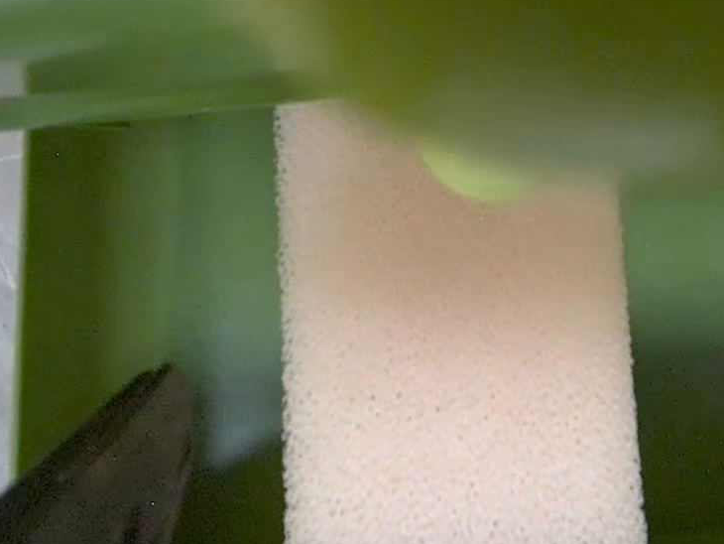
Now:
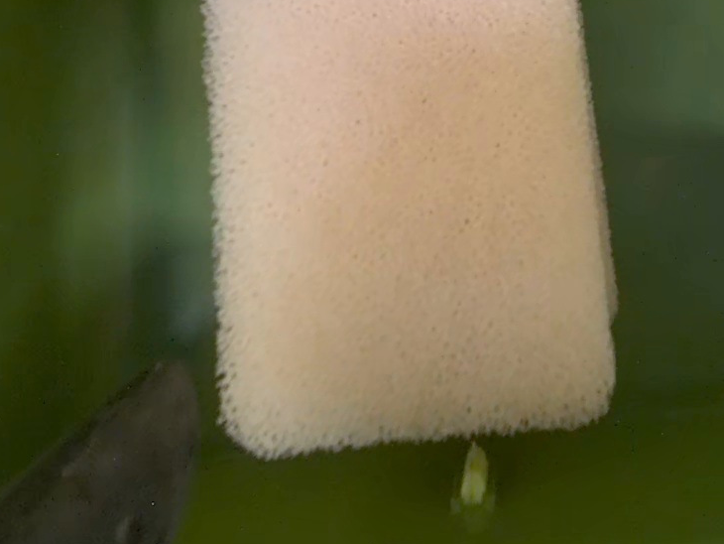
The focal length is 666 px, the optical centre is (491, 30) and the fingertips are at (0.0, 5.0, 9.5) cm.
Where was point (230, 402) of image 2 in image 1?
out of view
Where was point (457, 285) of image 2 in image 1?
[507, 468]
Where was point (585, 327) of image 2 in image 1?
[621, 508]
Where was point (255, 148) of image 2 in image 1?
[324, 333]
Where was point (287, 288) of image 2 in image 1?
[350, 469]
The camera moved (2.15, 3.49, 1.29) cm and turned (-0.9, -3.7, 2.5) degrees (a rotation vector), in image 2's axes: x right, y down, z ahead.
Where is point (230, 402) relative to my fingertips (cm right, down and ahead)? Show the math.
In image 1: out of view, so can't triangulate
Depth by eye ≈ 11.9 cm
Right of the camera ≈ -4.7 cm
Down from the camera ≈ 6.2 cm
From the fingertips = (right, down, depth) − fingertips = (-4.7, 6.2, 11.9) − (0.0, 5.0, 9.5) = (-4.7, 1.2, 2.4) cm
Would the fingertips close on that exact spot? no
